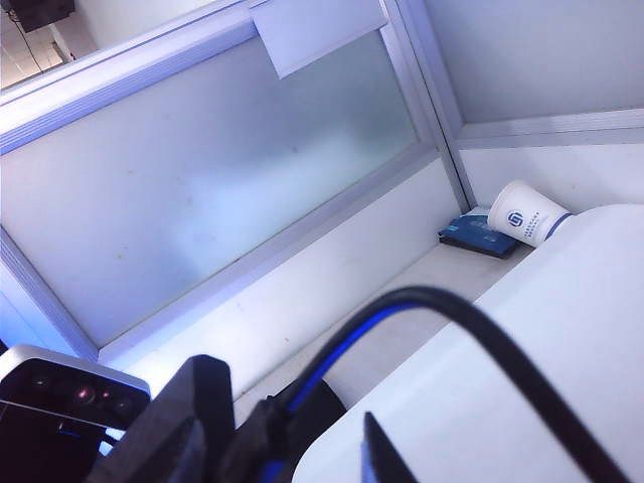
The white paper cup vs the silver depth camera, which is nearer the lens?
The silver depth camera
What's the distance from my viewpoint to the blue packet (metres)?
0.688m
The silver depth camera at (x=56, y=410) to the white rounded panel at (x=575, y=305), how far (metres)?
0.411m
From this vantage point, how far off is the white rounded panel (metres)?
0.423m
